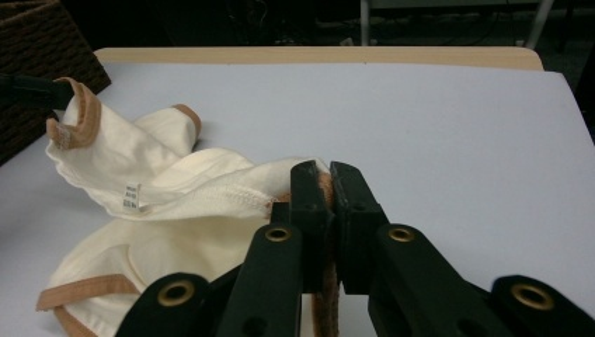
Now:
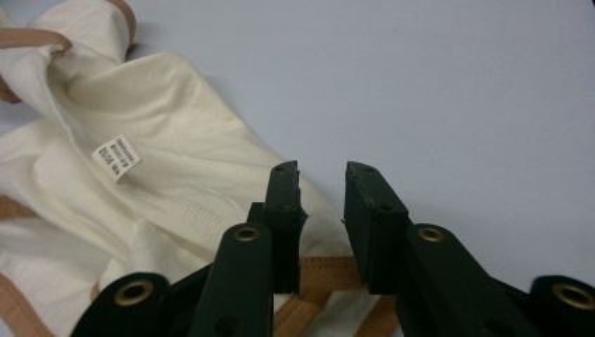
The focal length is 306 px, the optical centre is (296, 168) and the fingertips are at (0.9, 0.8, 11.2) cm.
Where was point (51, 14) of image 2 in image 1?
[141, 122]
